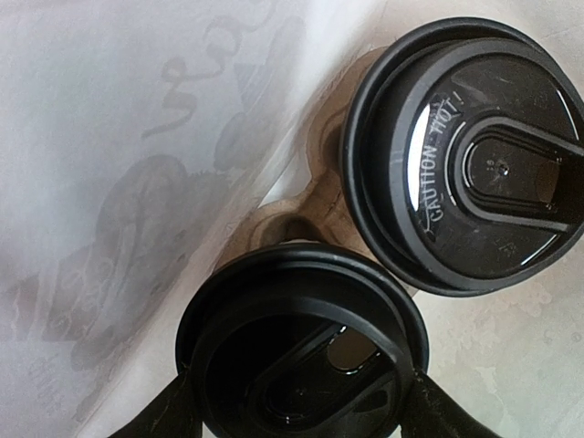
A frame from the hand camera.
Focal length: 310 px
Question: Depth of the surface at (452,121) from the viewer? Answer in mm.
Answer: about 82 millimeters

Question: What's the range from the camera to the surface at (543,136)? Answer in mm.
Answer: about 83 millimeters

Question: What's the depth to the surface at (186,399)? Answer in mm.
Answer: about 71 millimeters

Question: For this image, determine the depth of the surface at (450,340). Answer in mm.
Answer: about 206 millimeters

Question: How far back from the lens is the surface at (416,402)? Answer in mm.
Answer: about 68 millimeters

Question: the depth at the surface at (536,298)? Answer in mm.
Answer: about 186 millimeters

